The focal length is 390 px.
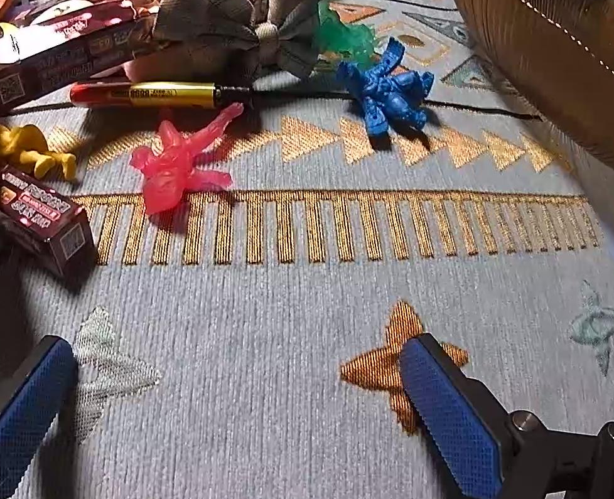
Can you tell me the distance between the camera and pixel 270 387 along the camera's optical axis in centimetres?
11.0

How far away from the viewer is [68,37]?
10.9 cm

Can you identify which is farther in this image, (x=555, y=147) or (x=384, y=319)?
(x=555, y=147)

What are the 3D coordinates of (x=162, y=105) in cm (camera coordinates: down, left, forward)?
(-6.0, 5.9, 14.5)

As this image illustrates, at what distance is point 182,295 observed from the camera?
11.9 cm

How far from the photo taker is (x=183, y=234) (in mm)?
129

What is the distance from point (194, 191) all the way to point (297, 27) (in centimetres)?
8.8

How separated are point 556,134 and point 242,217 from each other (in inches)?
7.77

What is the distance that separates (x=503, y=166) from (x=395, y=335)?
0.109 metres

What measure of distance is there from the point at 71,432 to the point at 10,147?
0.355 ft

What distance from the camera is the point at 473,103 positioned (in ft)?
0.642

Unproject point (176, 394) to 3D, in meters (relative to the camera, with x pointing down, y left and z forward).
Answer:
(0.043, 0.037, 0.104)

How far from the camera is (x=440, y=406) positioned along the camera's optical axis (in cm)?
9.0

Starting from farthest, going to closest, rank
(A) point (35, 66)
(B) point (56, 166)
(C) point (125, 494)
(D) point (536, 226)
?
(D) point (536, 226)
(B) point (56, 166)
(A) point (35, 66)
(C) point (125, 494)

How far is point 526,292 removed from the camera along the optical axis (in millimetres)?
139

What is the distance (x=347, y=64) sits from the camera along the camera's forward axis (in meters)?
0.156

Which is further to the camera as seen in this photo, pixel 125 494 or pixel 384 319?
pixel 384 319

